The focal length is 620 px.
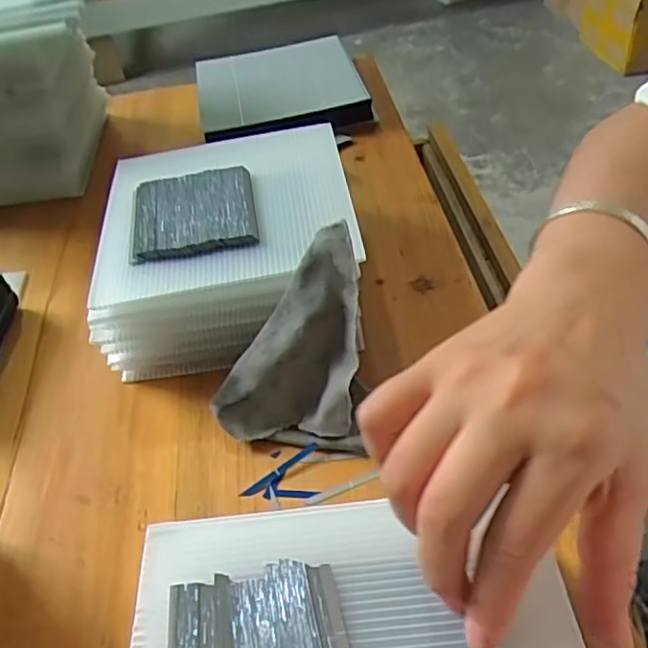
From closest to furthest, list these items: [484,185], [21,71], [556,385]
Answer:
[556,385] → [21,71] → [484,185]

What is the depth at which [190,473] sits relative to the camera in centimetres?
35.0

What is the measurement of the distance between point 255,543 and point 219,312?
150 millimetres

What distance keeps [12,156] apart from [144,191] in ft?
0.598

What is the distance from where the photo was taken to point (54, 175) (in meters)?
0.540

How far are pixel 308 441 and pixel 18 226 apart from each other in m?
0.344

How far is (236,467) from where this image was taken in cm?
35.0

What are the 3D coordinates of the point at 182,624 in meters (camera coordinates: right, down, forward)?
(-0.053, 0.113, 0.234)

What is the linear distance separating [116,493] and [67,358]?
0.397ft

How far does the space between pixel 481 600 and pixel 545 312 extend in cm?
10.6

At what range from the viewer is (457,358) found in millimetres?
223

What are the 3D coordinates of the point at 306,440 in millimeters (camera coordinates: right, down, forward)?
(-10, 65, 349)

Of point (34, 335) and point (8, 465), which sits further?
point (34, 335)

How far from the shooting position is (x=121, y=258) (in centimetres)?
37.8

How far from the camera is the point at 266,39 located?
237.3 centimetres

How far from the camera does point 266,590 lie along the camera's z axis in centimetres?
23.5

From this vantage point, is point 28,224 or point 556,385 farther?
point 28,224

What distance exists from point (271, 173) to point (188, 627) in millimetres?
285

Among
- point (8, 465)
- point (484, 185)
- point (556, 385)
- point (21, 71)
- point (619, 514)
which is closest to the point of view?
point (556, 385)

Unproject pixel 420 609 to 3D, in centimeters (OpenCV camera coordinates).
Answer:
(3.6, 10.6, 23.0)

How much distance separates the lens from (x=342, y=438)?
343 mm

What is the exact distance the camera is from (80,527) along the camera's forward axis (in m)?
0.334
